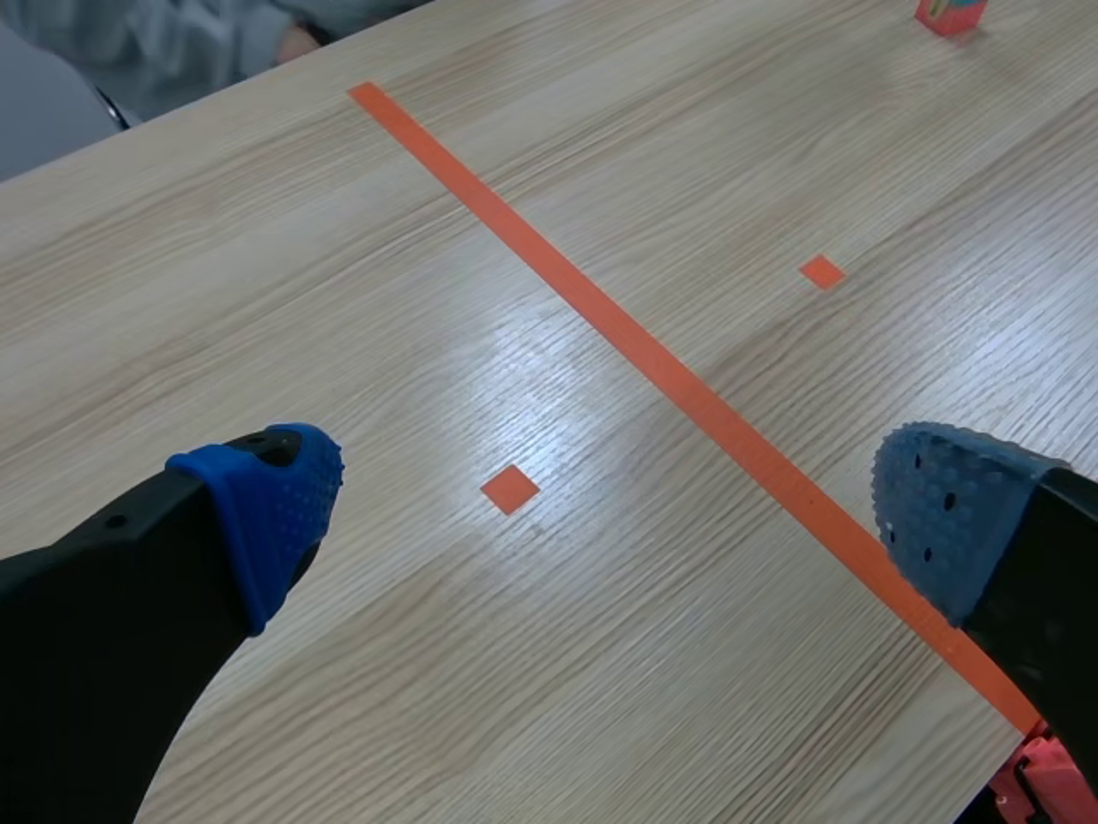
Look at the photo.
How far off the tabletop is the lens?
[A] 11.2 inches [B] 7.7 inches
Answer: A
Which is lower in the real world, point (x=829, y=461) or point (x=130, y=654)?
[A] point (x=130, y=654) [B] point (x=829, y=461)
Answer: B
